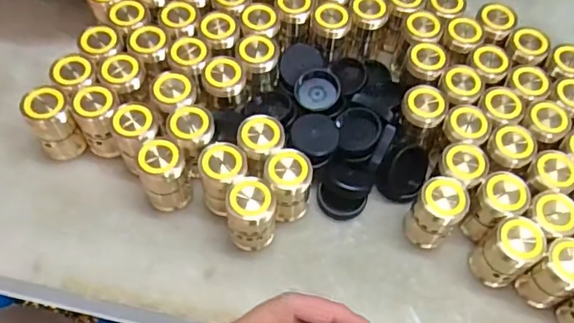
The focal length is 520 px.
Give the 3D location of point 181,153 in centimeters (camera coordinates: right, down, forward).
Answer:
(-8.5, -0.6, 41.7)

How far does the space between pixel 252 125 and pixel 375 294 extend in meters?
0.17

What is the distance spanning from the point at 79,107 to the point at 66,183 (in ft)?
0.25

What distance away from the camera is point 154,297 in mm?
423

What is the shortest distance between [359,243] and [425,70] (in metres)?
0.17

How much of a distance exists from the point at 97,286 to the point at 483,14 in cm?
43.1

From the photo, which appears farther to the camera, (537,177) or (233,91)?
(233,91)

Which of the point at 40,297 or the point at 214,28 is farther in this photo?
the point at 214,28

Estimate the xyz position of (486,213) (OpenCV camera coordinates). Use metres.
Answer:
(0.162, 0.043, 0.417)

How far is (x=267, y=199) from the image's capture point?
1.299ft

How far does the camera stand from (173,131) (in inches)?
16.96

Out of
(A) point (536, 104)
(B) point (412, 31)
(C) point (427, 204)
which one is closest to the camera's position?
(C) point (427, 204)

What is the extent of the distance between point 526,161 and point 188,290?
0.30 m

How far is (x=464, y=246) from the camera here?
0.45 m

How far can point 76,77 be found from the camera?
453 mm

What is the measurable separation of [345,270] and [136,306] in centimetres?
17.5

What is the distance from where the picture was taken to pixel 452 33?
49.4 cm

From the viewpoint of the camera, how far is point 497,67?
47.2 cm

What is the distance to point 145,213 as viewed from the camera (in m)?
0.46

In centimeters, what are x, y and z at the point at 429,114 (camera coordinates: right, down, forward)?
(12.4, -4.1, 44.9)

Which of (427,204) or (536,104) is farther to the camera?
(536,104)

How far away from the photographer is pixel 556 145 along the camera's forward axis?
44.1cm

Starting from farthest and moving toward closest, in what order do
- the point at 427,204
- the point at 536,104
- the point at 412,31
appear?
the point at 412,31
the point at 536,104
the point at 427,204
